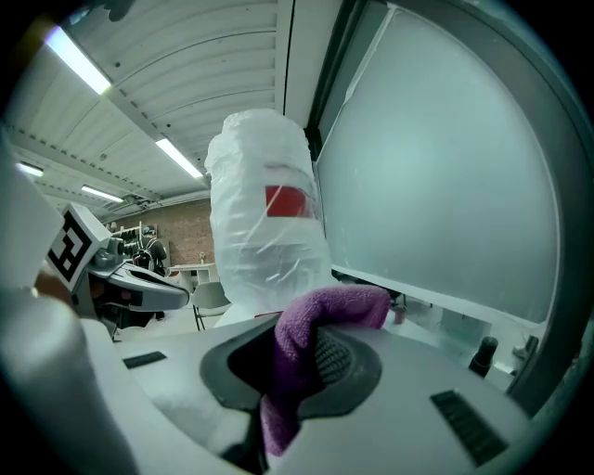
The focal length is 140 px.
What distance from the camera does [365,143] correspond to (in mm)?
655

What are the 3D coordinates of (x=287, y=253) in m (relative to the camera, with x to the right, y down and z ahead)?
(-0.016, 0.018, 0.223)

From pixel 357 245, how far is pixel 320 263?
77.2cm

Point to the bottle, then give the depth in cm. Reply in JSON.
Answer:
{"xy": [264, 224], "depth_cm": 21.9}

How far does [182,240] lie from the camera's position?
3127 mm

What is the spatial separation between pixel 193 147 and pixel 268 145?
2.738 metres

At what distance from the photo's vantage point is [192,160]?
2.085 meters

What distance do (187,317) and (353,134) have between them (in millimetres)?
2992

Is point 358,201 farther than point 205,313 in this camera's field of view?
No

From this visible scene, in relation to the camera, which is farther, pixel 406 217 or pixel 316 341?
pixel 406 217

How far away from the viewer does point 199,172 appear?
2.069 metres

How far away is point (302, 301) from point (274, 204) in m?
0.173

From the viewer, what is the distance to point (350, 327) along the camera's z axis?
3.14 inches

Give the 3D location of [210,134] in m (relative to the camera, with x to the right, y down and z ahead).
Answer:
(-1.335, -1.660, 1.627)

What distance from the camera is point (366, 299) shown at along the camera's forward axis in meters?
0.090

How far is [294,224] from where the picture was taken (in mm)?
230

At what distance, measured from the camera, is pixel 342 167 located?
0.988 metres

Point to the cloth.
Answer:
(311, 339)

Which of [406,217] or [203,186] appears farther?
[203,186]
